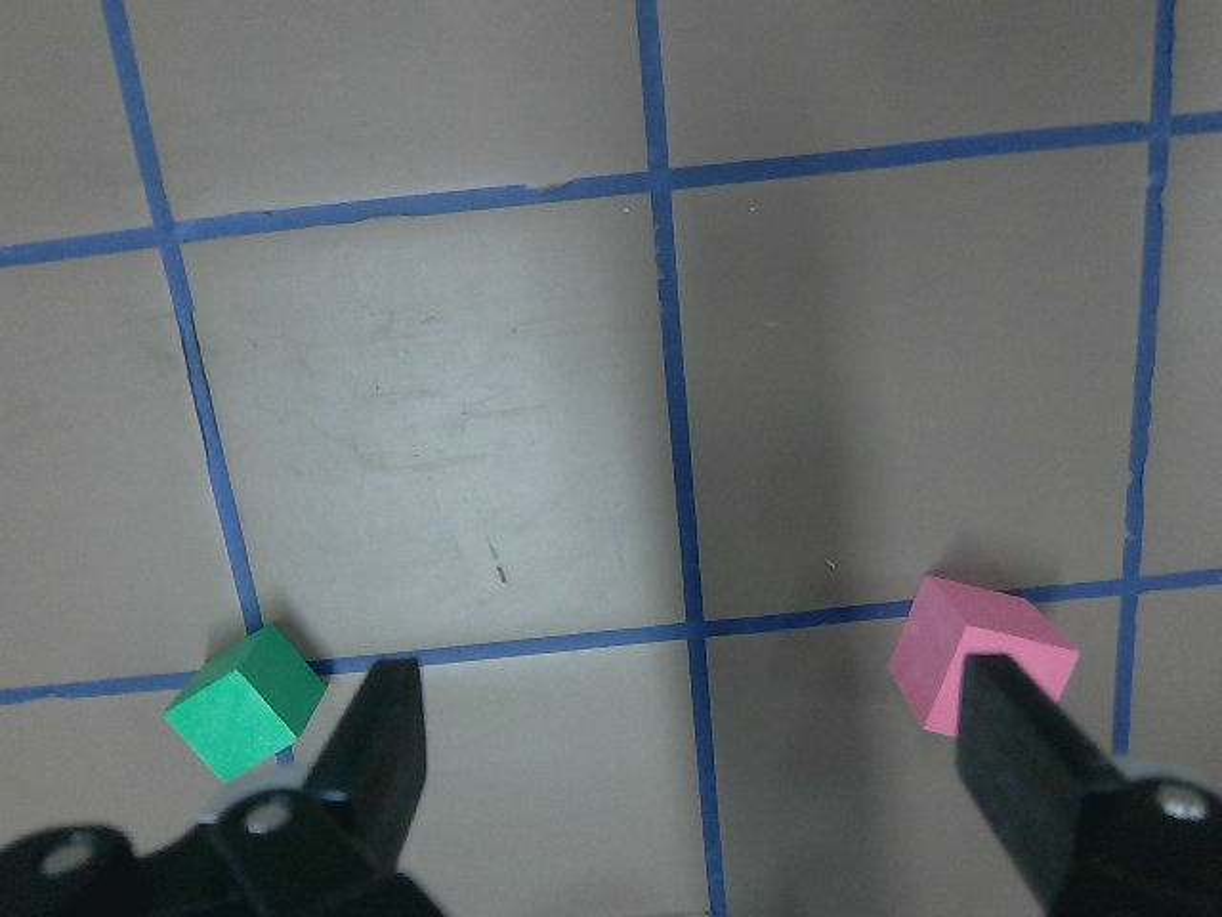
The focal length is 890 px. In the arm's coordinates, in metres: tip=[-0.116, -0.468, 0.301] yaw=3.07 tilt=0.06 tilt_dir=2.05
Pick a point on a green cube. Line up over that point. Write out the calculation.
Green cube: pixel (249, 705)
Going straight down, the gripper lands at: (643, 380)
Offset right in the picture ≈ -0.198 m
Offset up in the picture ≈ -0.151 m
Picture right, in the arm's axes = (cos(yaw), sin(yaw)) = (cos(3.07), sin(3.07)) = (-0.997, 0.072)
Picture up, in the arm's axes = (-sin(yaw), cos(yaw)) = (-0.072, -0.997)
Move = offset right × picture right + offset up × picture up = -0.198 × (-0.997, 0.072) + (-0.151) × (-0.072, -0.997) = (0.208, 0.136) m
New position = tip + move = (-0.116, -0.468) + (0.208, 0.136) = (0.092, -0.332) m
Distance to move = √(0.208² + 0.136²) = 0.249 m
Lined up before moving (within 0.02 m)? 0.249 ≥ 0.02, so no
